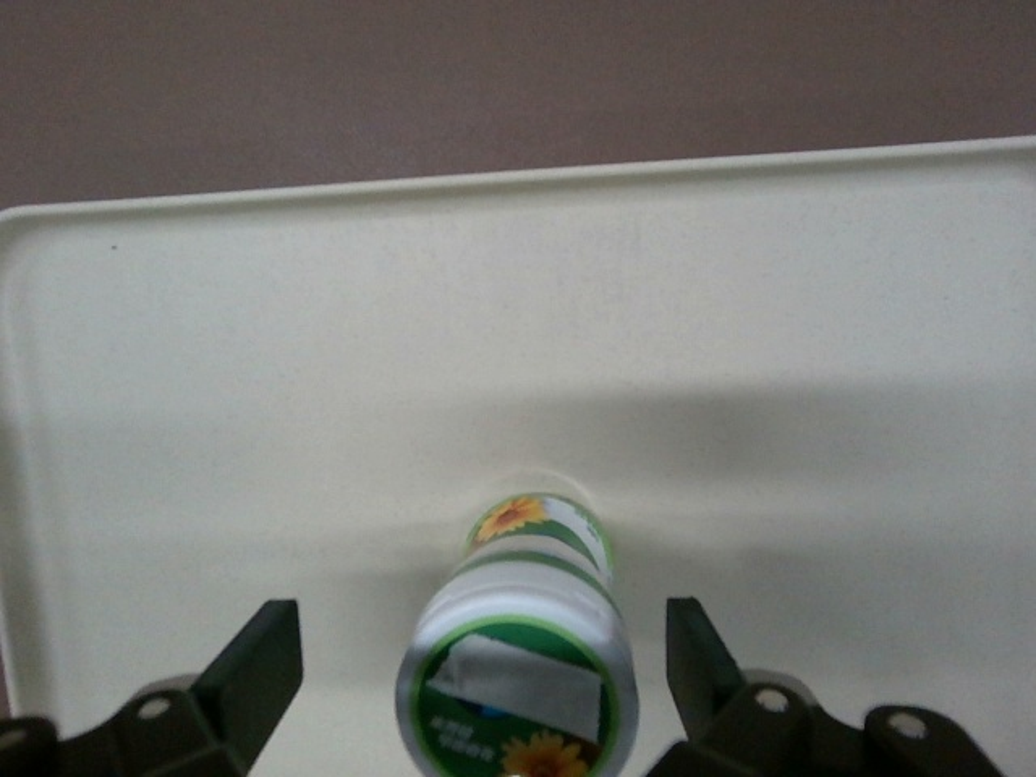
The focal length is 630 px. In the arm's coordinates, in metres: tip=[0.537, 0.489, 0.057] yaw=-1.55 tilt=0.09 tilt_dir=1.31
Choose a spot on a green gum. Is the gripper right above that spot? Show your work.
Green gum: at (522, 646)
Where the gripper would land: (486, 603)
Offset right in the image ≈ 0.011 m
Offset up in the image ≈ 0.002 m
Image right, in the arm's axes = (cos(yaw), sin(yaw)) = (cos(-1.55), sin(-1.55)) = (0.021, -1.000)
Image up, in the arm's axes = (-sin(yaw), cos(yaw)) = (1.000, 0.021)
Move = offset right * image right + offset up * image up = 0.011 * (0.021, -1.000) + 0.002 * (1.000, 0.021) = (0.002, -0.011) m
Target = tip + move = (0.537, 0.489) + (0.002, -0.011) = (0.539, 0.478) m
Distance to move = sqrt(0.002^2 + (-0.011)^2) = 0.011 m
Lined up (within 0.02 m)? 0.011 < 0.02, so yes
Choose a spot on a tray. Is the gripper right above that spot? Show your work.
Tray: at (243, 373)
Where the gripper would land: (486, 603)
Offset right in the image ≈ -0.094 m
Offset up in the image ≈ 0.054 m
Image right, in the arm's axes = (cos(yaw), sin(yaw)) = (cos(-1.55), sin(-1.55)) = (0.021, -1.000)
Image up, in the arm's axes = (-sin(yaw), cos(yaw)) = (1.000, 0.021)
Move = offset right * image right + offset up * image up = -0.094 * (0.021, -1.000) + 0.054 * (1.000, 0.021) = (0.052, 0.095) m
Target = tip + move = (0.537, 0.489) + (0.052, 0.095) = (0.589, 0.584) m
Distance to move = sqrt(0.052^2 + 0.095^2) = 0.108 m
Lined up (within 0.02 m)? 0.108 >= 0.02, so no
